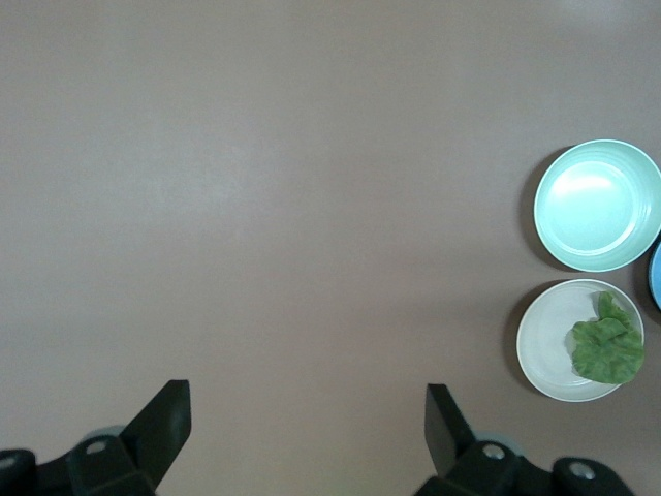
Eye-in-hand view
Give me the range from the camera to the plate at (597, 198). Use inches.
About 24.2 inches from the camera.

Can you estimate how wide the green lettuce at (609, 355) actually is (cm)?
Probably around 11.2 centimetres.

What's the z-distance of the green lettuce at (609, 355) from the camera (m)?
It's roughly 0.626 metres from the lens.

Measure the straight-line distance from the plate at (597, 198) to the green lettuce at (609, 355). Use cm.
I get 24.8 centimetres.

